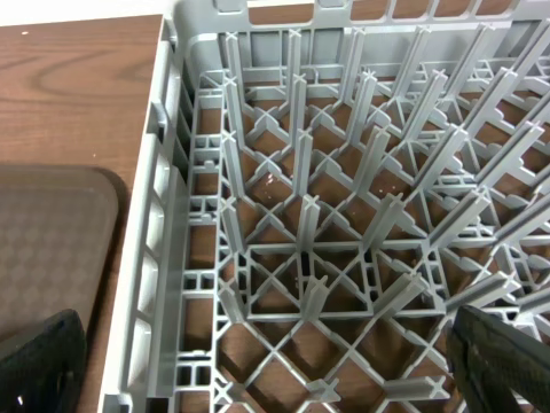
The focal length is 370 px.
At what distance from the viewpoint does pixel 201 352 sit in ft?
0.860

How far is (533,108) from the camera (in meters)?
0.334

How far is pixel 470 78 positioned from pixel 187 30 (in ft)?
0.940

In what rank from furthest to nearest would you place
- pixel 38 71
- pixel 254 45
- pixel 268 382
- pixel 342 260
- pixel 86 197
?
pixel 38 71, pixel 254 45, pixel 86 197, pixel 342 260, pixel 268 382

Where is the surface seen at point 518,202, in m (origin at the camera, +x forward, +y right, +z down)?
(0.315, 0.202, -0.003)

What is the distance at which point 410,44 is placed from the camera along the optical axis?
0.371 metres

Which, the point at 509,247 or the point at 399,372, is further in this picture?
the point at 509,247

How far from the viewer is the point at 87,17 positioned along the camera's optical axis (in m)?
0.459

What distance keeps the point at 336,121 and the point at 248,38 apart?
12.0 cm

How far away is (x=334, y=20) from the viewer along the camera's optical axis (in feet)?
1.153

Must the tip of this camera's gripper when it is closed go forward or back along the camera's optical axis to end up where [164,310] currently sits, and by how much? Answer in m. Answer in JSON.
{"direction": "forward", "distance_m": 0.149}

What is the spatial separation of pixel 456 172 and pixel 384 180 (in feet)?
0.206

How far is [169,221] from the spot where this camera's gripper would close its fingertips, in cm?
18.9

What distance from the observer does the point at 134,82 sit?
40.9cm

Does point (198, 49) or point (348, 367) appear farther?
point (198, 49)

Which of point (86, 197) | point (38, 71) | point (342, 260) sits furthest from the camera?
point (38, 71)

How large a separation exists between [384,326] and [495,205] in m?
0.145

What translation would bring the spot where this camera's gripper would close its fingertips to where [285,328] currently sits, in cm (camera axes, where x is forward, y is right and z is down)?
(18.3, 1.2, 5.7)

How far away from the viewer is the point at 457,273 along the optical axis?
297 mm

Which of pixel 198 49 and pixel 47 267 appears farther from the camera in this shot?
pixel 198 49

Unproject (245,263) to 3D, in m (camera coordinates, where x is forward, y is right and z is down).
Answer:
(0.296, -0.024, 0.045)

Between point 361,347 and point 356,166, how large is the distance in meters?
0.157

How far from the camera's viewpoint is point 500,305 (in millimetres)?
281

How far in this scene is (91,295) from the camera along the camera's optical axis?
29.4 centimetres

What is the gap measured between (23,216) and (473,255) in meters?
0.391

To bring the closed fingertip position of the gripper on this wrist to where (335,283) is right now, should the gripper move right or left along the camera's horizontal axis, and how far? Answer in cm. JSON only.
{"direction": "right", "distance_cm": 4.9}

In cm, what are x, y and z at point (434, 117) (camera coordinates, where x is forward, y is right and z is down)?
(36.5, 15.4, -8.6)
